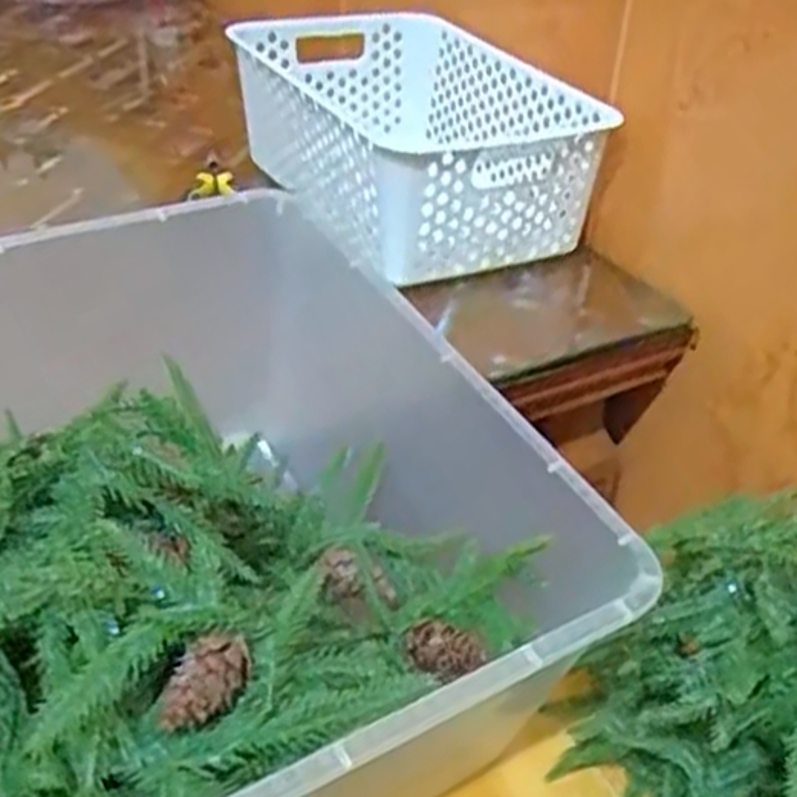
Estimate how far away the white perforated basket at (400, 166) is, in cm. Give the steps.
Edge pixels: (226, 30), (587, 217)
Real span ~ 33.9 cm
Span in pixels = sqrt((587 - 226)**2 + (217 - 30)**2) = 407 px
Focal length ~ 1050 px
Distance = focal length * real span / span in pixels = 1050 * 33.9 / 407 = 87.5 cm
